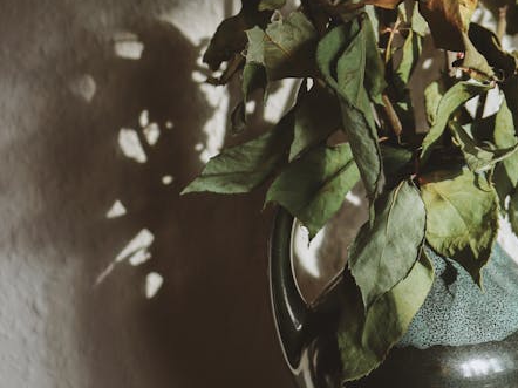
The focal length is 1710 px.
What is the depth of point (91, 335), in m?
1.175
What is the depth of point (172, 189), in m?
1.166
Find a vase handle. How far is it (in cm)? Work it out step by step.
Location: (287, 291)
Edges: (277, 206), (297, 371)
Span in the image = √((297 - 277)² + (371 - 206)²) = 166 px
Actual span ≈ 9.5 cm
Depth = focal length × actual span / span in the image = 1710 × 9.5 / 166 = 97.9 cm
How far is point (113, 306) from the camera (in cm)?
117.4
